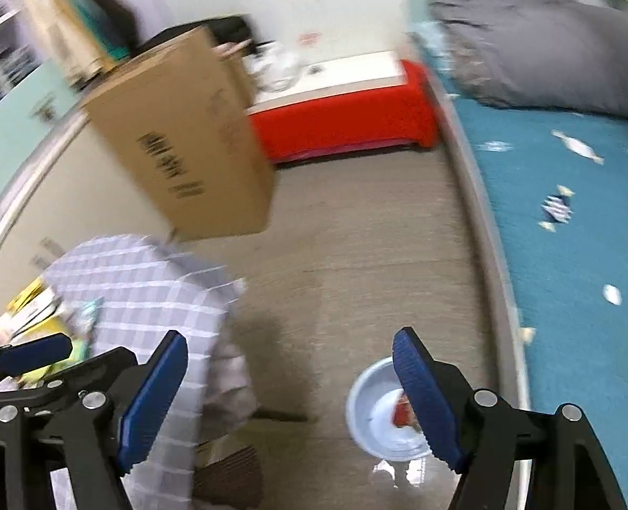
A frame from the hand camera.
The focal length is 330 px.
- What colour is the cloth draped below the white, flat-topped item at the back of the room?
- The cloth is red.
- Not the pixel distance, the real one: how far is the surface at column 232, row 120 from the bin @ column 369, row 398? [centimeters] Answer in a sentence.
- They're about 104.7 centimeters apart.
- Depth estimate for the bin @ column 369, row 398, please. [centimeters] Answer in a sentence.
- The depth is 77.8 centimeters.
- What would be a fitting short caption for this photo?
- Open gripper above a cluttered bedroom floor
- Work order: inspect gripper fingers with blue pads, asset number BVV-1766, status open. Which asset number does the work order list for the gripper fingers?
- The work order lists asset number BVV-1766.
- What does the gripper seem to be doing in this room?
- Possibly reaching for something on the floor
